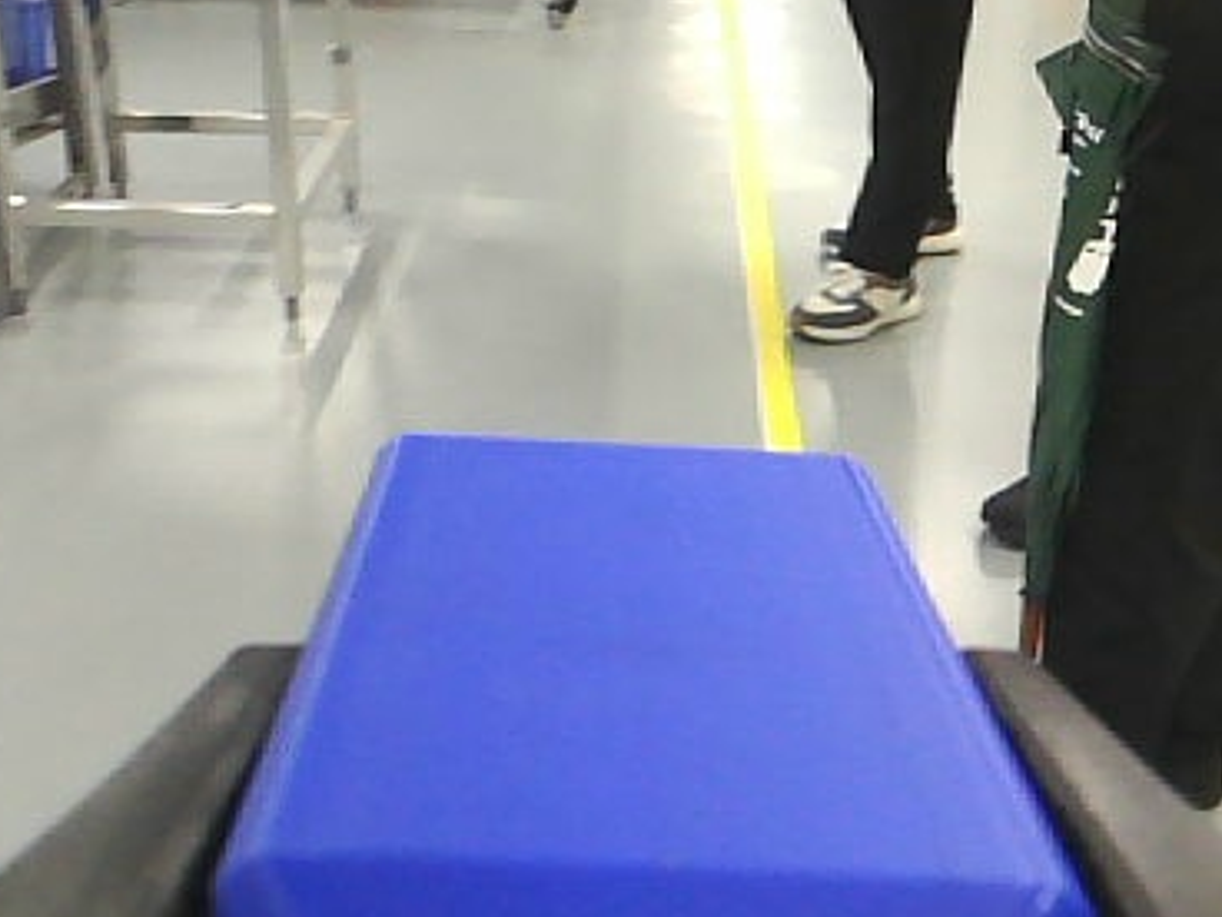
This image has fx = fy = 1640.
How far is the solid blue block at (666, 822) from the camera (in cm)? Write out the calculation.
Actual span ~ 4.3 cm
Endpoints: (237, 822), (1047, 822)
Span in the image = 1047 - 237 = 810 px
Distance = focal length * actual span / span in the image = 1640 * 4.3 / 810 = 8.7 cm
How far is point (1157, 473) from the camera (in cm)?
143.2
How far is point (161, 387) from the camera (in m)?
2.521
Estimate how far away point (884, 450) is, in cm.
239.3
